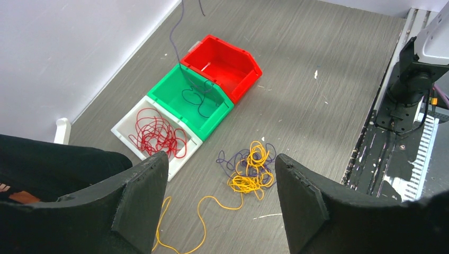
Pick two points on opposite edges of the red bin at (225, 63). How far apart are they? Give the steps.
True size ≈ 18.5 cm
Edges: (198, 45), (251, 85)
Apparent size = √((251 - 198)² + (85 - 45)²) = 66 px
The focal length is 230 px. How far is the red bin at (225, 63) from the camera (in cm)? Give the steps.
Depth = focal length · true size / apparent size = 230 · 18.5 / 66 = 64.5 cm
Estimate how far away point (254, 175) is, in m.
0.517
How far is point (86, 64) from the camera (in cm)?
65.9
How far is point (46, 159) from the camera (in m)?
0.248
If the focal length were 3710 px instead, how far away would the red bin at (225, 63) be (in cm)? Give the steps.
Depth = focal length · true size / apparent size = 3710 · 18.5 / 66 = 1039.9 cm
